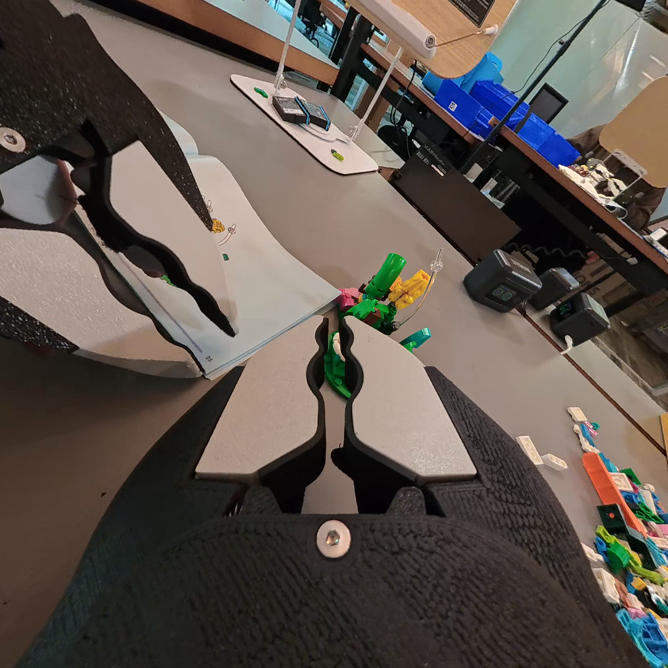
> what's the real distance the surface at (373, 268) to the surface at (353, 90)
About 166.2 inches apart.
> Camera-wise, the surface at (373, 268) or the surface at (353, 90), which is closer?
The surface at (373, 268) is the nearer one.
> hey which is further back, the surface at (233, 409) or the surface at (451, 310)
That would be the surface at (451, 310).
